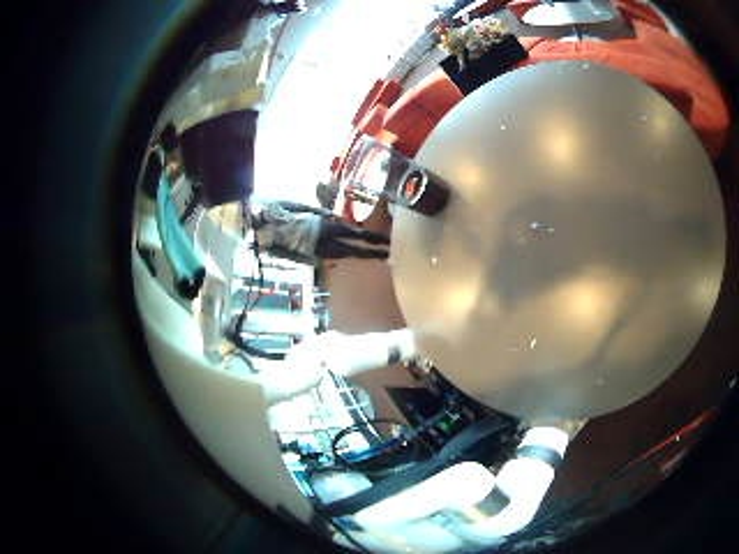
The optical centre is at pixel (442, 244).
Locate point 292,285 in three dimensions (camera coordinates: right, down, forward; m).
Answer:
(-3.982, 1.078, 3.529)

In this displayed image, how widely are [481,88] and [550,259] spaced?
1.868ft

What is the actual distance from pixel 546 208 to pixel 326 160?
5.46 meters

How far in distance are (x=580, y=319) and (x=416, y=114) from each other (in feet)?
5.65

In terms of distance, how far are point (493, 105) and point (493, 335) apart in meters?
0.59

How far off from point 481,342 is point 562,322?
0.17m

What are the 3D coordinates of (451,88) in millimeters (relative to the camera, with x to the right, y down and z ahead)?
(50, -1060, 928)

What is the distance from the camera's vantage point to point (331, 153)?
12.762 ft

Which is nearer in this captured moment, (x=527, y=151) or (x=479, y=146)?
(x=527, y=151)

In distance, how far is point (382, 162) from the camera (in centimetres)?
32.8

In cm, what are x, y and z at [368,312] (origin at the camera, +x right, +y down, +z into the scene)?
(-109.5, 99.4, 227.7)

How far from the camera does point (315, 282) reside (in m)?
4.10

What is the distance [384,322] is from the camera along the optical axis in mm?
1968

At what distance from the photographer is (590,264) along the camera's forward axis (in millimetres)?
222

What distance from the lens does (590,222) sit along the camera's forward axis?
0.753 feet

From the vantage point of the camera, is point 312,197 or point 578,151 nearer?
point 578,151

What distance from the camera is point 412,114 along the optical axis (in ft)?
4.25

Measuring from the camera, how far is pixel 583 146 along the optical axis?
0.787 ft

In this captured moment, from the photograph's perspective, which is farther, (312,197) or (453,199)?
(312,197)

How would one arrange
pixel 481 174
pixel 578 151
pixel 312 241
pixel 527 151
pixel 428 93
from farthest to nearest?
pixel 312 241 → pixel 428 93 → pixel 481 174 → pixel 527 151 → pixel 578 151

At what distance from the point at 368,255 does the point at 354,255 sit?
0.491 ft

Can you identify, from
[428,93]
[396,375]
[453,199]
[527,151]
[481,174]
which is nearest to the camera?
[527,151]

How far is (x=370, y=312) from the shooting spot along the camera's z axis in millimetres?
2239
